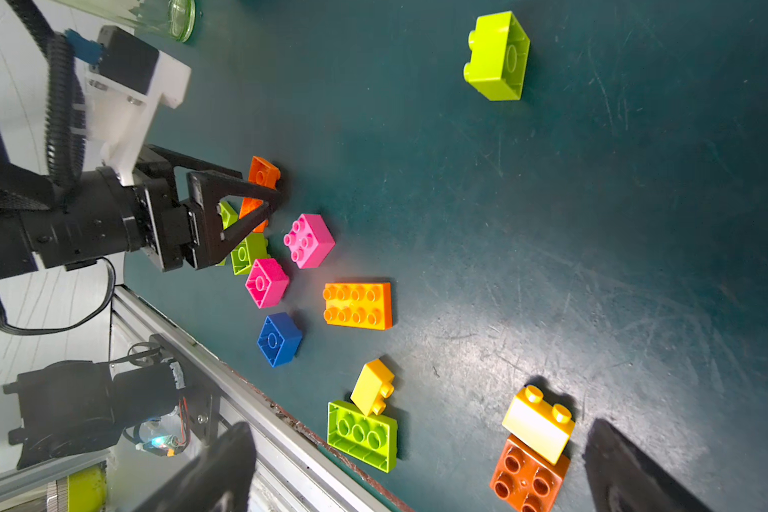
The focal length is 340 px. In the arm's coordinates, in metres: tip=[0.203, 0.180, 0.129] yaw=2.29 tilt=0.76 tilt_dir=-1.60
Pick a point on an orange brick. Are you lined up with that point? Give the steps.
Orange brick: at (527, 481)
Where the gripper would land if lowered vertically: (538, 348)
Offset right in the picture ≈ -0.001 m
Offset up in the picture ≈ -0.062 m
Picture right, in the arm's axes = (cos(yaw), sin(yaw)) = (cos(2.29), sin(2.29)) = (-0.659, 0.752)
Picture up, in the arm's axes = (-sin(yaw), cos(yaw)) = (-0.752, -0.659)
Move = offset right × picture right + offset up × picture up = -0.001 × (-0.659, 0.752) + (-0.062) × (-0.752, -0.659) = (0.047, 0.040) m
Goal = tip + move = (0.203, 0.180) + (0.047, 0.040) = (0.250, 0.220) m
Length of the move = √(0.047² + 0.040²) = 0.062 m
Lined up (within 0.02 m)? 0.062 ≥ 0.02, so no
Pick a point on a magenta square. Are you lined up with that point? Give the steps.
Magenta square: at (309, 242)
Where the gripper would land if lowered vertically: (538, 348)
Offset right in the picture ≈ -0.177 m
Offset up in the picture ≈ 0.059 m
Picture right, in the arm's axes = (cos(yaw), sin(yaw)) = (cos(2.29), sin(2.29)) = (-0.659, 0.752)
Picture up, in the arm's axes = (-sin(yaw), cos(yaw)) = (-0.752, -0.659)
Move = offset right × picture right + offset up × picture up = -0.177 × (-0.659, 0.752) + 0.059 × (-0.752, -0.659) = (0.072, -0.172) m
Goal = tip + move = (0.203, 0.180) + (0.072, -0.172) = (0.275, 0.008) m
Length of the move = √(0.072² + (-0.172)²) = 0.186 m
Lined up (within 0.02 m)? 0.186 ≥ 0.02, so no
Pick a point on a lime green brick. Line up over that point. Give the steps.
Lime green brick: at (493, 72)
Where the gripper would land if lowered vertically: (538, 348)
Offset right in the picture ≈ -0.013 m
Offset up in the picture ≈ 0.139 m
Picture right, in the arm's axes = (cos(yaw), sin(yaw)) = (cos(2.29), sin(2.29)) = (-0.659, 0.752)
Picture up, in the arm's axes = (-sin(yaw), cos(yaw)) = (-0.752, -0.659)
Move = offset right × picture right + offset up × picture up = -0.013 × (-0.659, 0.752) + 0.139 × (-0.752, -0.659) = (-0.096, -0.101) m
Goal = tip + move = (0.203, 0.180) + (-0.096, -0.101) = (0.107, 0.079) m
Length of the move = √((-0.096)² + (-0.101)²) = 0.139 m
Lined up already (within 0.02 m)? 0.139 ≥ 0.02, so no
